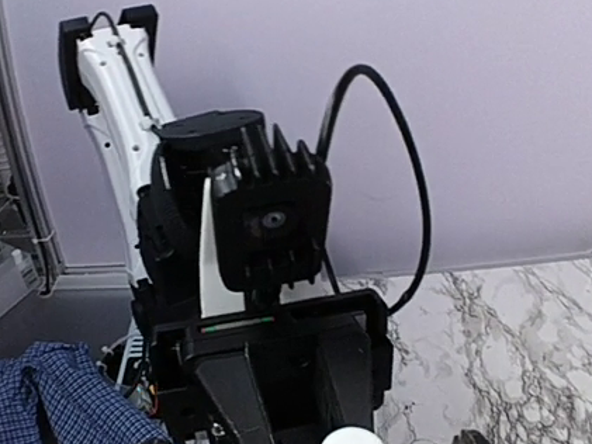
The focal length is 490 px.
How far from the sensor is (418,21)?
2.035ft

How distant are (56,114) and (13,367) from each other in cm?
36.5

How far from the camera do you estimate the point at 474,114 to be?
0.693m

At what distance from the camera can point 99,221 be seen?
2.416 ft

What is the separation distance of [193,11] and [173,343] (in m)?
0.533

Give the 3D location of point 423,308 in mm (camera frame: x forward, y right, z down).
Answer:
(677, 184, 125)

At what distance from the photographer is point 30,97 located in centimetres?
62.7

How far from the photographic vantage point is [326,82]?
25.88 inches

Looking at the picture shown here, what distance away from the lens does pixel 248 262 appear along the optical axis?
0.160m

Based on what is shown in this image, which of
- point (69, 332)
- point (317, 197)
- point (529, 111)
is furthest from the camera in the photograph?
point (529, 111)

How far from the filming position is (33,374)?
480 mm

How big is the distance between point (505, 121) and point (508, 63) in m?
0.093

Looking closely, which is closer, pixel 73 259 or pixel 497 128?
pixel 497 128

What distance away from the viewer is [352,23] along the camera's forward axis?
617 mm

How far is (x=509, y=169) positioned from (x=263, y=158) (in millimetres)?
709

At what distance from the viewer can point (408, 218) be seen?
77.0 cm

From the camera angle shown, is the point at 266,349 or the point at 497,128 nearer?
the point at 266,349

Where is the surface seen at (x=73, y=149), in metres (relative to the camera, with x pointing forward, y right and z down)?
(0.674, -0.335, -0.108)

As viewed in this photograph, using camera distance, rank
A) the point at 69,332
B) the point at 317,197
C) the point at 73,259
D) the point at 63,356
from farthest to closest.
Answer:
the point at 73,259, the point at 69,332, the point at 63,356, the point at 317,197

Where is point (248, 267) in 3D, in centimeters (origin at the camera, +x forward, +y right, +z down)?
(16.1, -1.6, 1.5)

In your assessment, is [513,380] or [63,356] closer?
[63,356]

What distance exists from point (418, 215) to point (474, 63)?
0.259 metres

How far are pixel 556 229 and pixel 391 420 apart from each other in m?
0.524
